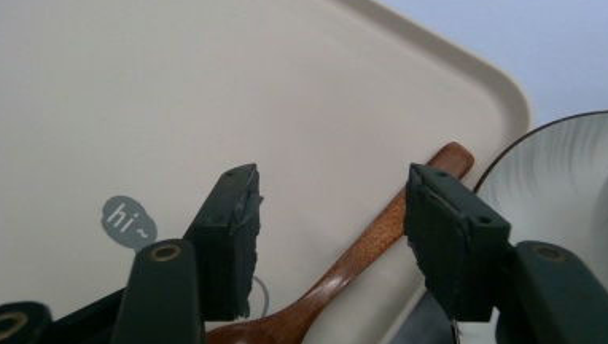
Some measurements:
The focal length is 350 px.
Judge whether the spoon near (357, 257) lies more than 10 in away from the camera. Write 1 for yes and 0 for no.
0
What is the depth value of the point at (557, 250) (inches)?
2.7 in
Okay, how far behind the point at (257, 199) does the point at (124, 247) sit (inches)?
2.4 in
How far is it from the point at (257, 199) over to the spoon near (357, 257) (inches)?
2.6 in
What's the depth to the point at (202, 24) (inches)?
8.4 in
